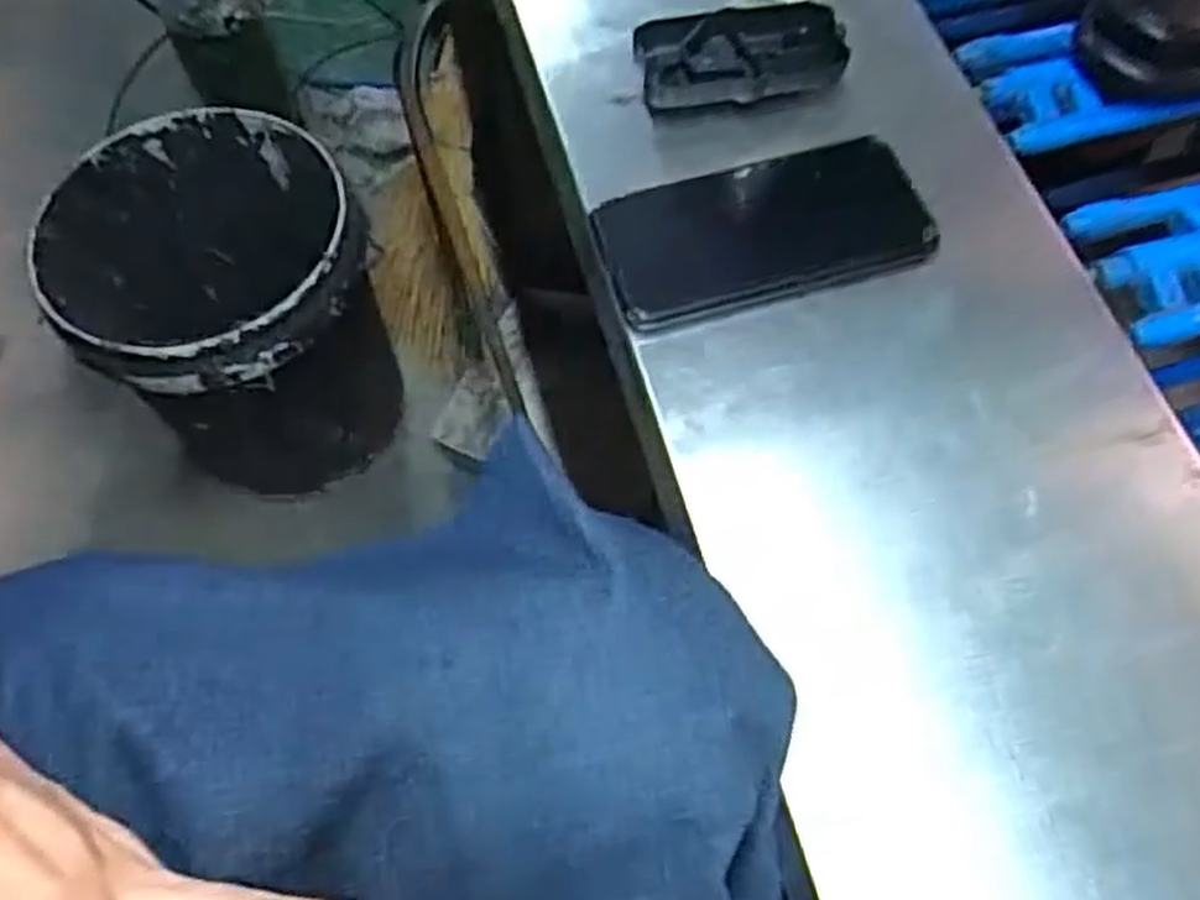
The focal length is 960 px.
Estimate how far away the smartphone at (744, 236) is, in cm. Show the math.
Edges: (607, 272), (919, 195)
Actual size across the view ~ 16.1 cm
Size in the image = sqrt((919 - 607)**2 + (272 - 195)**2) = 321 px
Depth = focal length * actual size / size in the image = 960 * 16.1 / 321 = 48.1 cm
